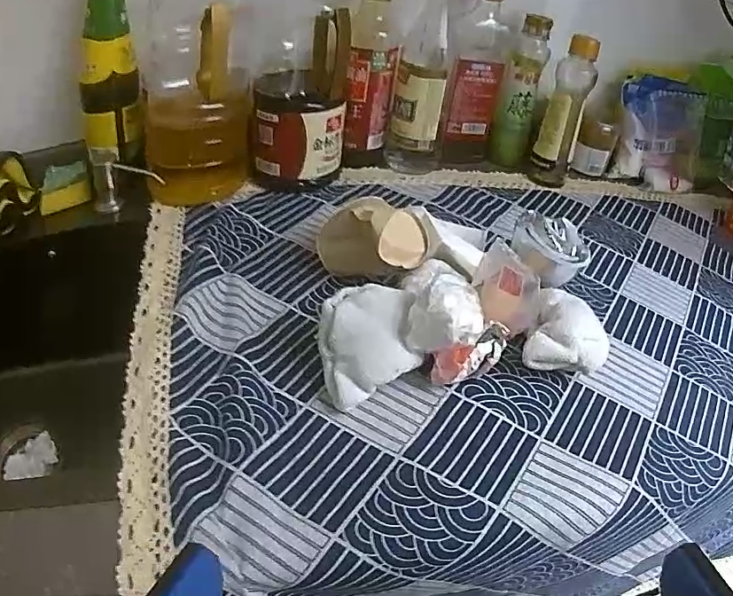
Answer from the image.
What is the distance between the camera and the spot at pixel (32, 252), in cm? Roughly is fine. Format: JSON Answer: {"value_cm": 53}
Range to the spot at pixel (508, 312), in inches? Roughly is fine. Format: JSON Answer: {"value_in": 16}
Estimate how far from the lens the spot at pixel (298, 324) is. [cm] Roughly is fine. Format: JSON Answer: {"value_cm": 44}
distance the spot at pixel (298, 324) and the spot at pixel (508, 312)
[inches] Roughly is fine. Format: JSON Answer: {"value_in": 7}
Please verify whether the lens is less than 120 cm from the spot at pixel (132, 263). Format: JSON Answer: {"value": true}
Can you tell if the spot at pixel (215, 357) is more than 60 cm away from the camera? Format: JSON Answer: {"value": false}
